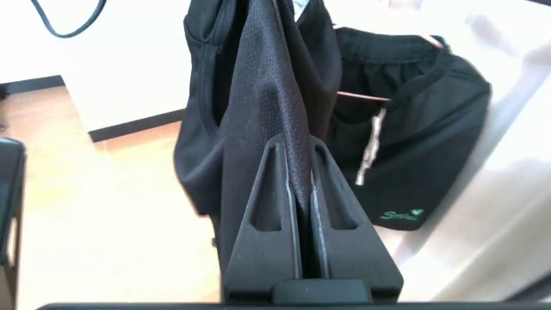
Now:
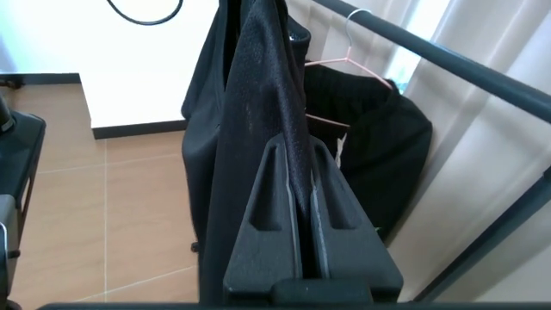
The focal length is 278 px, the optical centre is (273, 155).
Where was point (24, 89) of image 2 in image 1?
[9, 100]
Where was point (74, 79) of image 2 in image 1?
[57, 82]
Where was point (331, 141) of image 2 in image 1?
[366, 120]
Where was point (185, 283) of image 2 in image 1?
[210, 282]
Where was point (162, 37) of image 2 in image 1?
[143, 22]
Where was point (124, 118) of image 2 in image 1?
[118, 116]
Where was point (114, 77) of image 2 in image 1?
[100, 73]
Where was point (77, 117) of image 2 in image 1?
[70, 121]
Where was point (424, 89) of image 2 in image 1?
[479, 40]
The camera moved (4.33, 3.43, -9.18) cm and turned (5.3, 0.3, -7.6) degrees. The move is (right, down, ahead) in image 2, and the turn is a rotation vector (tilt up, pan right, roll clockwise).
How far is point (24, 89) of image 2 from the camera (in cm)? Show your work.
Same point in image 1: (9, 100)
Lens distortion: small
With the camera's turn undone = (9, 100) rotated by (-5.3, -0.3, 7.6) degrees = (19, 92)
Disparity in x = 19 - 24 = -5 px, too small to triangulate
Depth by eye ≈ 205.5 cm
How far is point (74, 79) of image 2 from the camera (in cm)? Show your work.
Same point in image 1: (57, 82)
Lens distortion: small
With the camera's turn undone = (57, 82) rotated by (-5.3, -0.3, 7.6) degrees = (70, 81)
Disparity in x = 70 - 74 = -4 px, too small to triangulate
Depth by eye ≈ 216.0 cm
